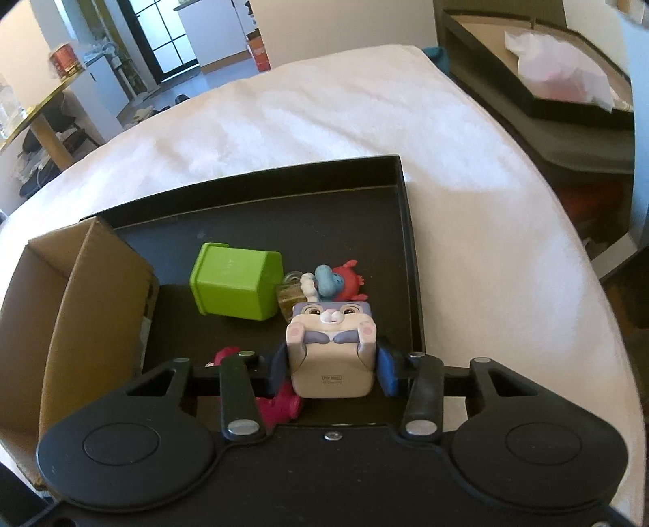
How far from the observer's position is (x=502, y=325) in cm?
17.5

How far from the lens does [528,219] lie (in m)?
0.21

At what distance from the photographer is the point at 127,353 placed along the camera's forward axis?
19.1 cm

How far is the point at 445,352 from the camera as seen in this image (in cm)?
17.5

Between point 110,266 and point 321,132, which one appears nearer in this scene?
point 110,266

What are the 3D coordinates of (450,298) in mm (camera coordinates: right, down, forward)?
(79, 22, 194)

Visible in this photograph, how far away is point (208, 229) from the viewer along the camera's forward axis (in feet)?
0.91

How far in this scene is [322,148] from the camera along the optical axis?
0.32 meters

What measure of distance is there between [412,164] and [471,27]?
42.0cm

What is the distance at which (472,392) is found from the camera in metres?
0.08

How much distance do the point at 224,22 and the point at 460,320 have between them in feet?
9.40

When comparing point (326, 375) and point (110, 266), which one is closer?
point (326, 375)

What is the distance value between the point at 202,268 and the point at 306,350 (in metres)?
0.11

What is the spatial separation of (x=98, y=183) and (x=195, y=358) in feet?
1.64

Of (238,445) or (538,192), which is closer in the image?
(238,445)

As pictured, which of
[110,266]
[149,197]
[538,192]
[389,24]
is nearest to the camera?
[110,266]

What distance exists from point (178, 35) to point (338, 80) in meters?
3.13

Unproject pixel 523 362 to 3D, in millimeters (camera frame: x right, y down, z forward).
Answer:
(120, 61, 158)

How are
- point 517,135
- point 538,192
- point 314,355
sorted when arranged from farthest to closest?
point 517,135 → point 538,192 → point 314,355

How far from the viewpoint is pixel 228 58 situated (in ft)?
6.96

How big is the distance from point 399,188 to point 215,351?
193 mm

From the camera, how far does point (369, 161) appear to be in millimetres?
241

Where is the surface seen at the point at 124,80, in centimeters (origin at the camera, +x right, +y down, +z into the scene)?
(-217.6, -193.8, 209.5)
